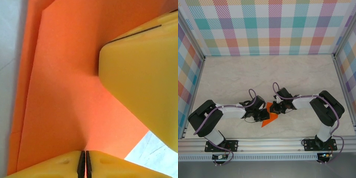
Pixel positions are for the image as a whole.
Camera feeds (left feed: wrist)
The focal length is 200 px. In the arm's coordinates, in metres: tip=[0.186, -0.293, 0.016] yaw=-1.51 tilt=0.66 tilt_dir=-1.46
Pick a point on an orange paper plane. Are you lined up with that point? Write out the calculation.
Orange paper plane: at (70, 62)
Spot straight below the gripper: (81, 157)
Offset right in the image ≈ -0.005 m
Offset up in the image ≈ 0.047 m
Image right, in the arm's axes = (cos(yaw), sin(yaw)) = (cos(-1.51), sin(-1.51)) = (0.061, -0.998)
Image up, in the arm's axes = (-sin(yaw), cos(yaw)) = (0.998, 0.061)
Move = offset right × image right + offset up × image up = -0.005 × (0.061, -0.998) + 0.047 × (0.998, 0.061) = (0.047, 0.008) m
Goal = tip + move = (0.186, -0.293) + (0.047, 0.008) = (0.233, -0.285) m
Distance to move = √(0.047² + 0.008²) = 0.048 m
Lined up (within 0.02 m)? 0.048 ≥ 0.02, so no
